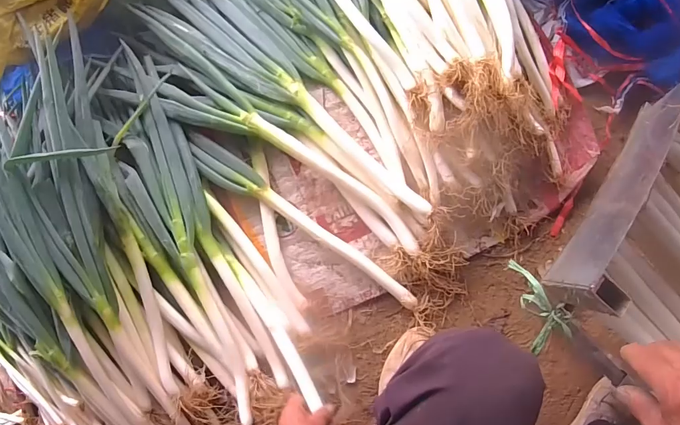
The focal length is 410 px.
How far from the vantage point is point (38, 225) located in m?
0.576

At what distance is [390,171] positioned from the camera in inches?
27.06

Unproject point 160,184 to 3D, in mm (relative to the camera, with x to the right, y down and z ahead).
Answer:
(-327, -58, 704)

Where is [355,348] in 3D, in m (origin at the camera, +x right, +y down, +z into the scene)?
(0.030, 0.237, 0.691)

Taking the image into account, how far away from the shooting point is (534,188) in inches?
25.62

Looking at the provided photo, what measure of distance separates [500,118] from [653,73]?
39.4 cm

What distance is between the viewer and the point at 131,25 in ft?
2.805

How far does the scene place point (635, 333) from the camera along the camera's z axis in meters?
0.390

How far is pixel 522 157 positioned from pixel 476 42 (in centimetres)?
20.4

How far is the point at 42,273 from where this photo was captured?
55.4cm

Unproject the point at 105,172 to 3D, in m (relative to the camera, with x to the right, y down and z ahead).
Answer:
(-0.423, -0.084, 0.660)

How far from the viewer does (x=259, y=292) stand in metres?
0.694

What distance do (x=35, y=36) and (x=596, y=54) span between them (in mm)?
1080

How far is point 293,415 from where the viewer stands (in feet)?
1.716

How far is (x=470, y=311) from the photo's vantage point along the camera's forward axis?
2.170 feet
